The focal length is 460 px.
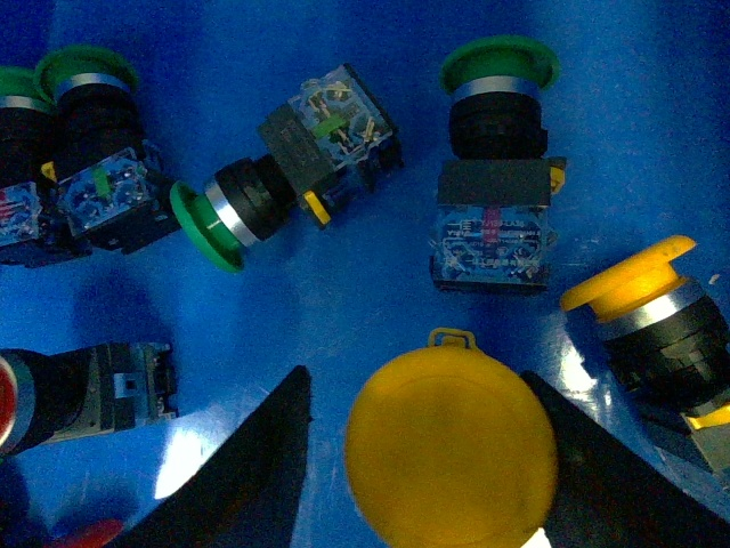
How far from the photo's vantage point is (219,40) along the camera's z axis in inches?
8.43

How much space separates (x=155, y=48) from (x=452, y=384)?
0.225 meters

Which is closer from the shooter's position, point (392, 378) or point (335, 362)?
point (392, 378)

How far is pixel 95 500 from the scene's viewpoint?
0.570 feet

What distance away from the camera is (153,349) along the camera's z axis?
17.0 cm

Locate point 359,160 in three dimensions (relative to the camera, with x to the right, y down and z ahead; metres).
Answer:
(-0.002, -0.040, 0.153)

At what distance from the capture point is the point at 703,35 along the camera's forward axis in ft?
0.546

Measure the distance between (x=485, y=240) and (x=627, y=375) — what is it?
0.056 metres

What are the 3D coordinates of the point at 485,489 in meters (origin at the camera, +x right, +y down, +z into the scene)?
(0.020, 0.035, 0.076)

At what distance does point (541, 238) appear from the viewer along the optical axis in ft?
0.445

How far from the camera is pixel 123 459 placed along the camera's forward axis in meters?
0.177

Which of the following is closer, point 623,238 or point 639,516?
point 639,516

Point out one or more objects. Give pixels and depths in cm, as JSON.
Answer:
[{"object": "yellow button", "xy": [451, 451], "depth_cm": 7.9}]

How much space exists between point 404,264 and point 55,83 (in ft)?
0.524

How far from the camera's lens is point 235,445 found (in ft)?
0.240

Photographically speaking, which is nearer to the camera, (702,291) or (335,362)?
(702,291)

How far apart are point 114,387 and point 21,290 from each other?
92 millimetres

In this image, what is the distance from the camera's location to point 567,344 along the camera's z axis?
0.502ft
